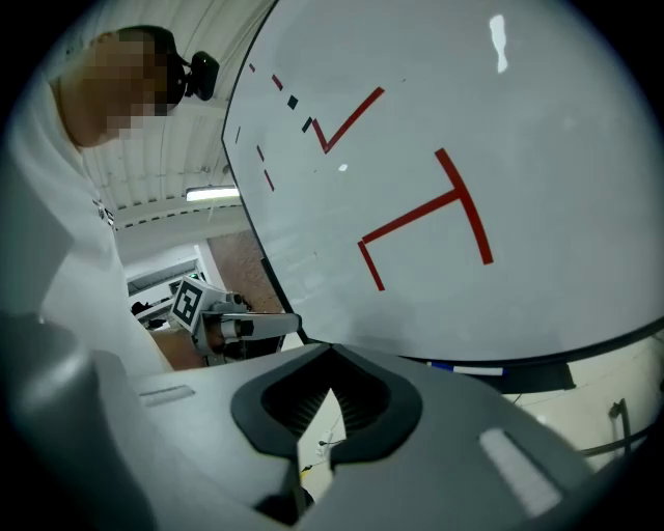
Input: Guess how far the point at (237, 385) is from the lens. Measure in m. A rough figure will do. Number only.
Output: 0.05
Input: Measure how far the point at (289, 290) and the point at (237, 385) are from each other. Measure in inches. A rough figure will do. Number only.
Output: 17
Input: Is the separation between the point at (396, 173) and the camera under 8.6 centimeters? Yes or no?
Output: no
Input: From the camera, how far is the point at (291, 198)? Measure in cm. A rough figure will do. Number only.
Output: 30
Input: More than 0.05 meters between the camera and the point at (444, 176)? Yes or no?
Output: yes
